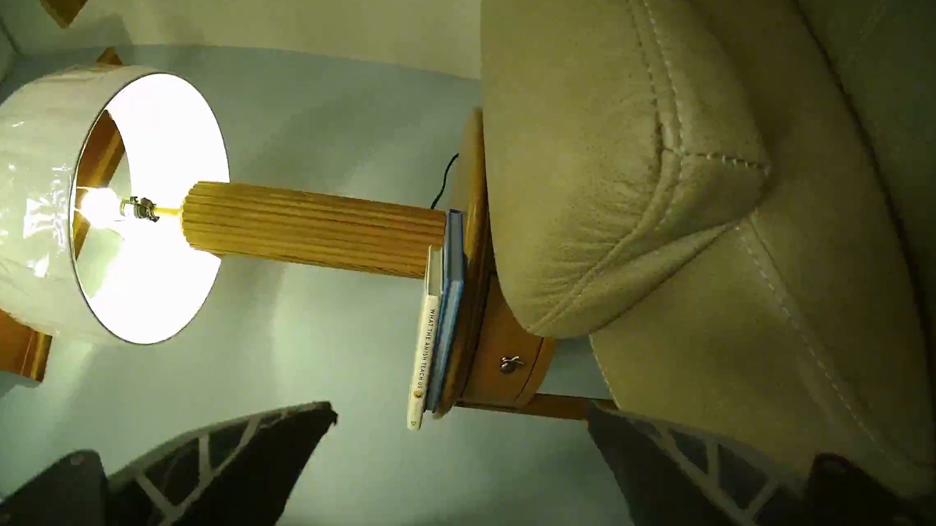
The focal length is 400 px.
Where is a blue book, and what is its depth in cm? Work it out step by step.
Position in the image: (454, 221)
Edges: (439, 400), (458, 210)
Apparent span = sqrt((458 - 439)^2 + (400 - 210)^2) = 191 px
True span: about 23.4 cm
Distance = focal length * true span / apparent span = 400 * 23.4 / 191 = 49.0 cm
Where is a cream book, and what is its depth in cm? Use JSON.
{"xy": [428, 342], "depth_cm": 41.4}
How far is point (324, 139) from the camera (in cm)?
113.5
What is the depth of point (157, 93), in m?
0.613
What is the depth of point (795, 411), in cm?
12.2
